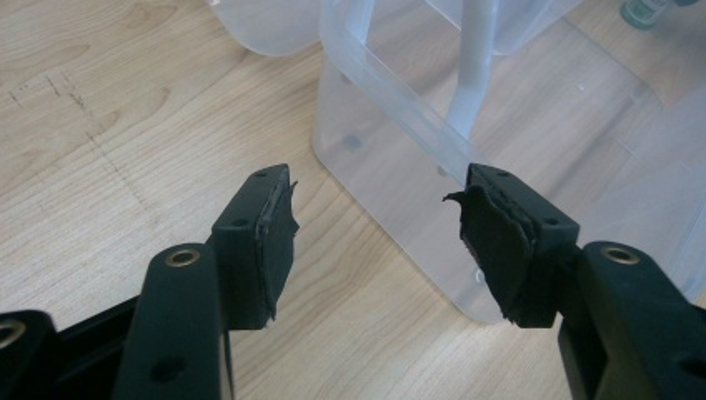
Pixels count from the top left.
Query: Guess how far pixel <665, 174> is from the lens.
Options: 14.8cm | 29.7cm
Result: 29.7cm
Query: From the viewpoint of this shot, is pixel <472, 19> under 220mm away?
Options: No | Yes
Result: Yes
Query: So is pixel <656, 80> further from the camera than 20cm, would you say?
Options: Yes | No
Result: Yes
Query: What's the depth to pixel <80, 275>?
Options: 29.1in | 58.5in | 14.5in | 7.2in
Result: 7.2in
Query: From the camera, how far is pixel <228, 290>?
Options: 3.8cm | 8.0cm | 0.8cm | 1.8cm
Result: 8.0cm
